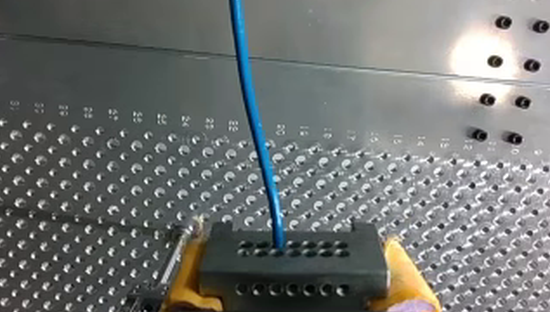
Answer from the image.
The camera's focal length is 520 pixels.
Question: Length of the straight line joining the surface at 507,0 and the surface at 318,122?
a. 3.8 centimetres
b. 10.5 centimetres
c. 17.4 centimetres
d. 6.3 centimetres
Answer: c

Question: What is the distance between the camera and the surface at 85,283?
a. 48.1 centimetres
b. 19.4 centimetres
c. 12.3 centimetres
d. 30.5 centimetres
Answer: a

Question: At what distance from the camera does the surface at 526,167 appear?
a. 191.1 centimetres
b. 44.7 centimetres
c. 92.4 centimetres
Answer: b

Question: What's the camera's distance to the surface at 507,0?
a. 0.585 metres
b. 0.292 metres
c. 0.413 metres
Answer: c

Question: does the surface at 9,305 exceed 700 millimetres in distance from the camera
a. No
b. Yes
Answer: a

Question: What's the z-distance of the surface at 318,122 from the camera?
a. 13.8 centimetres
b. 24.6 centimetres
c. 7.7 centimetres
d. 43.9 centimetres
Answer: d

